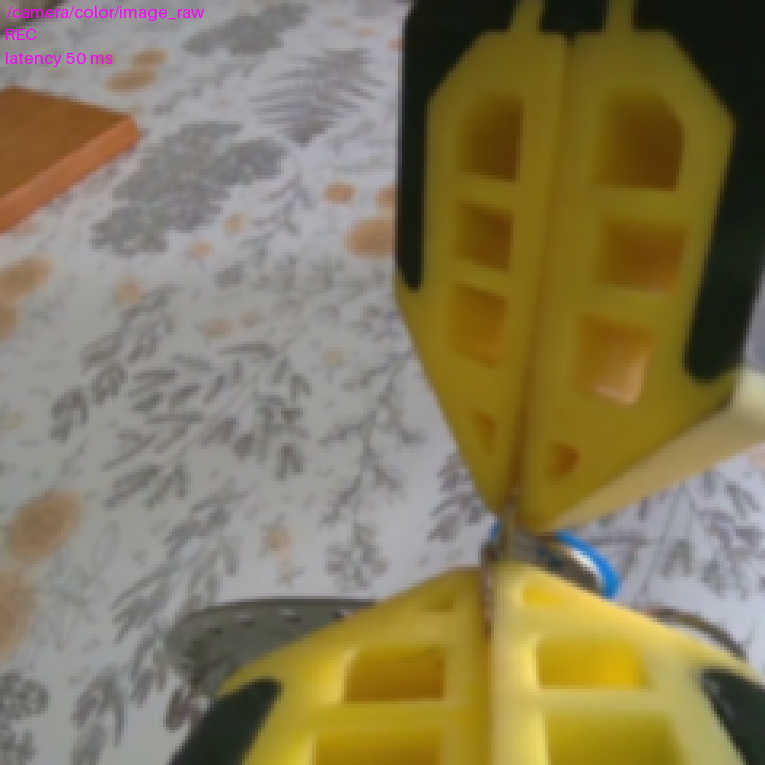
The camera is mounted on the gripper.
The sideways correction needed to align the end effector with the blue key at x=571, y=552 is 1.3 cm to the right.
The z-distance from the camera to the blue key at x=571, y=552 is 10.5 cm.
